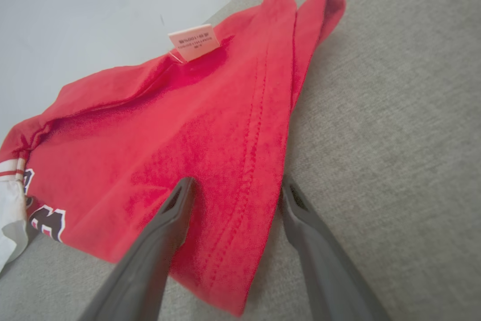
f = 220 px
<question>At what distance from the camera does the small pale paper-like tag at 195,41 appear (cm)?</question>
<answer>12.9</answer>
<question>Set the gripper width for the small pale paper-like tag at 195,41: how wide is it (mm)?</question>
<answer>17</answer>
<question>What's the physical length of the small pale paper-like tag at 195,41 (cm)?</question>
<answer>2.6</answer>
